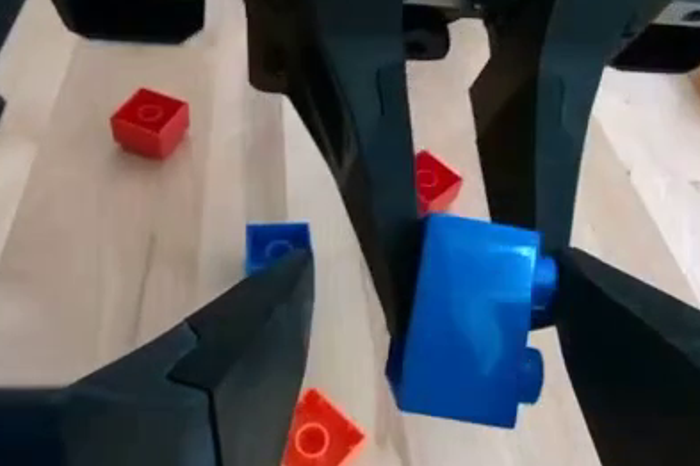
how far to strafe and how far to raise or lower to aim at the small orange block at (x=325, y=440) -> left: 32 mm and down: 125 mm
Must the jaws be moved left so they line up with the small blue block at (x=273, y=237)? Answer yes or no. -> yes
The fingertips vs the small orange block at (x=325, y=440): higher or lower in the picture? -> higher
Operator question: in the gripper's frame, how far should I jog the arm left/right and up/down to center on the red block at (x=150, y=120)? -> left: 141 mm and down: 34 mm
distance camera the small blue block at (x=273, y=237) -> roughly 290 mm
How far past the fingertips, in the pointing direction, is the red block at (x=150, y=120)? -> roughly 224 mm
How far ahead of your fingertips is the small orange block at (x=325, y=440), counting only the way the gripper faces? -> roughly 80 mm
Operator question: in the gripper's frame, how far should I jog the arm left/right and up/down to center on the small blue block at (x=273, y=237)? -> left: 63 mm and down: 78 mm
